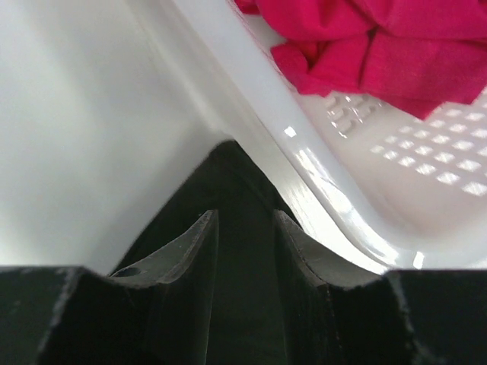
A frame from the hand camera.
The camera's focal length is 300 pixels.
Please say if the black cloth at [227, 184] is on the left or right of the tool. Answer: Left.
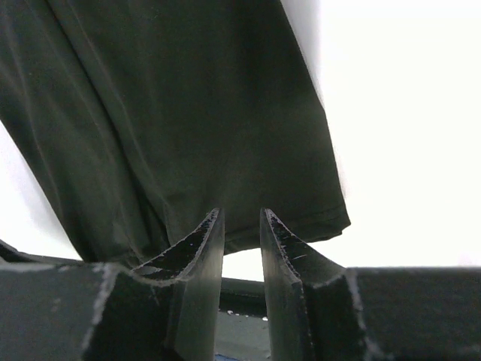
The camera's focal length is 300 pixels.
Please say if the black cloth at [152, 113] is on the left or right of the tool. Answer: Left.
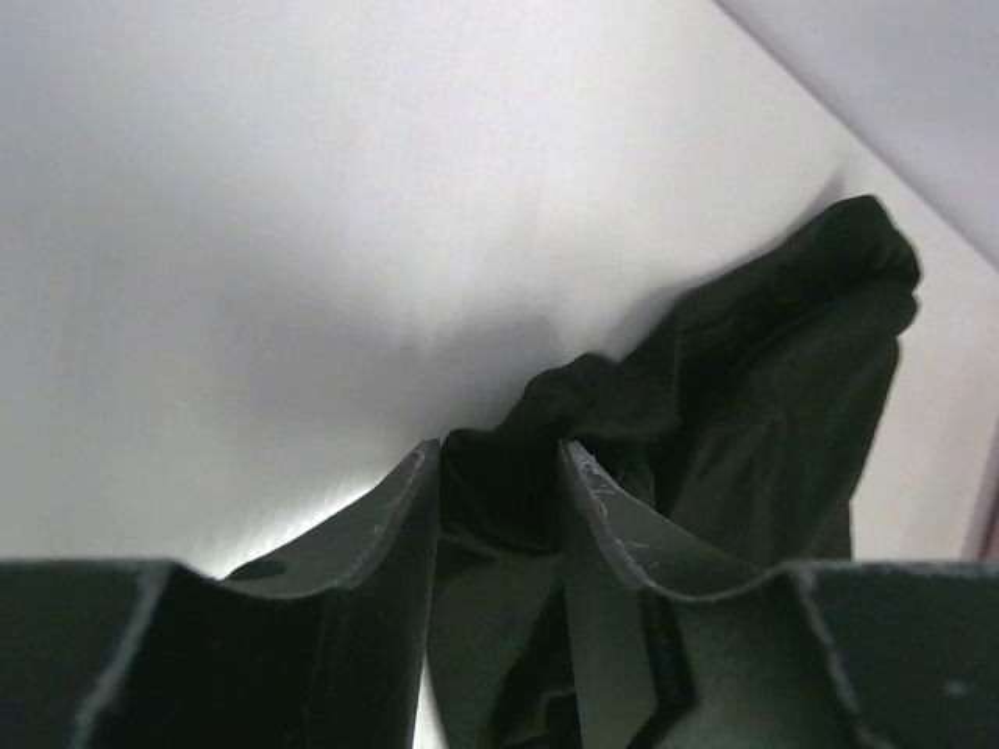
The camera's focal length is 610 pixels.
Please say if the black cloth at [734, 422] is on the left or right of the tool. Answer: Right.
